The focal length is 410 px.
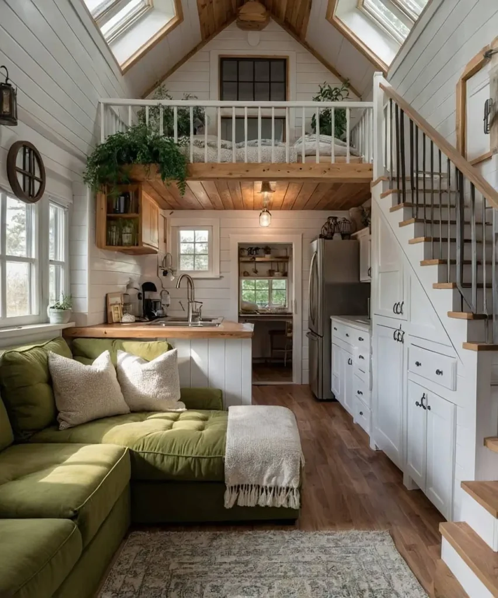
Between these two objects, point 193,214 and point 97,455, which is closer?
point 97,455

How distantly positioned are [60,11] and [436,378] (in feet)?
11.3

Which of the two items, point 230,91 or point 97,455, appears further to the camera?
point 230,91

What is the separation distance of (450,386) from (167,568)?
5.22 ft

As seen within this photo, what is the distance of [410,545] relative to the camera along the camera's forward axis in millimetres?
2029

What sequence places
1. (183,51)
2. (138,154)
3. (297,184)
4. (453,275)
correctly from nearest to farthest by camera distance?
(453,275)
(138,154)
(297,184)
(183,51)

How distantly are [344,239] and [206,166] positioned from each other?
73.7 inches

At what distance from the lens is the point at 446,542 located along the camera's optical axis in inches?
70.6

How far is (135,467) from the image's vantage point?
2.12 meters

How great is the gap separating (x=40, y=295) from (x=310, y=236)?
3428mm

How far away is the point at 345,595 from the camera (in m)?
1.69

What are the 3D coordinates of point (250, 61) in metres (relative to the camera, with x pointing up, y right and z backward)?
(3.07, 0.02, -5.36)

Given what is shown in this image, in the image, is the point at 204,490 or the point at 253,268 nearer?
the point at 204,490

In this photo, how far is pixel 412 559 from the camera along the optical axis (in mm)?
1927

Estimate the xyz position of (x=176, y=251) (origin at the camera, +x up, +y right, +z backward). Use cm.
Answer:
(62, -94, -537)

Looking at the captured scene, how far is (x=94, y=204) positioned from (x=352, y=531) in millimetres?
2991

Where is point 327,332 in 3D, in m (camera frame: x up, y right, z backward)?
(-0.38, 0.88, -4.68)

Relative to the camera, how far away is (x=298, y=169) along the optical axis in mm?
3625

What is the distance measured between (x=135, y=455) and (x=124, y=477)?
0.49 feet

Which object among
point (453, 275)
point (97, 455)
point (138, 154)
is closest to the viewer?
point (97, 455)

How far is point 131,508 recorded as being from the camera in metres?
2.18

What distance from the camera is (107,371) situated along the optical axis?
2.54m

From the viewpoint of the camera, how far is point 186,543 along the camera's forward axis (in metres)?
2.04
